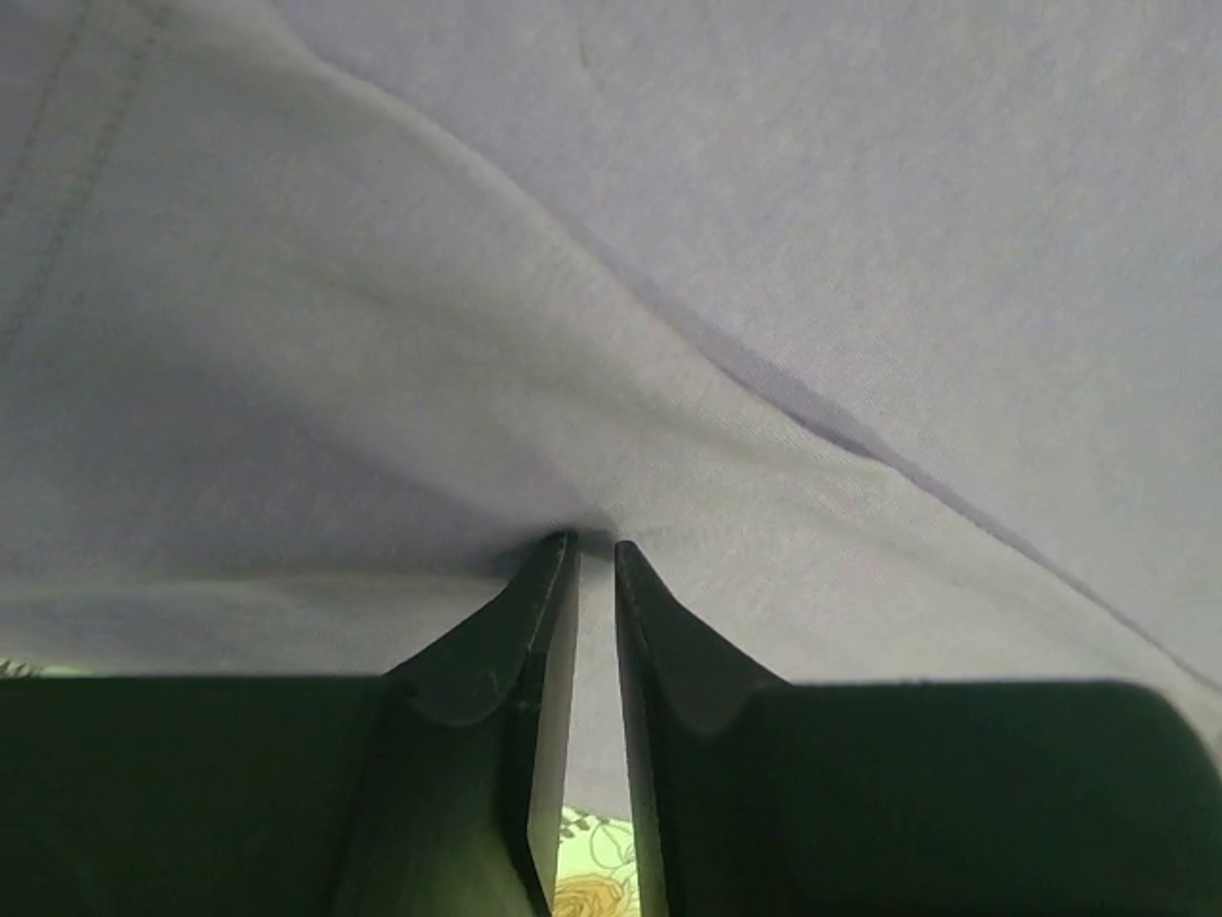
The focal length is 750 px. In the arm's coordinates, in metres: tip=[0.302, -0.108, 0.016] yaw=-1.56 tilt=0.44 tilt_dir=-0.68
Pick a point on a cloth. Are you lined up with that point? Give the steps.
Cloth: at (816, 300)
Going straight down, the gripper lands at: (584, 545)
Error right in the image ≈ 0.045 m
Error up in the image ≈ 0.048 m
Image right, in the arm's axes = (cos(yaw), sin(yaw)) = (cos(-1.56), sin(-1.56)) = (0.011, -1.000)
Image up, in the arm's axes = (-sin(yaw), cos(yaw)) = (1.000, 0.011)
Move = error right × image right + error up × image up = 0.045 × (0.011, -1.000) + 0.048 × (1.000, 0.011) = (0.048, -0.044) m
New position = tip + move = (0.302, -0.108) + (0.048, -0.044) = (0.350, -0.152) m
Length of the move = √(0.048² + (-0.044)²) = 0.065 m
Lined up (within 0.02 m)? 0.065 ≥ 0.02, so no
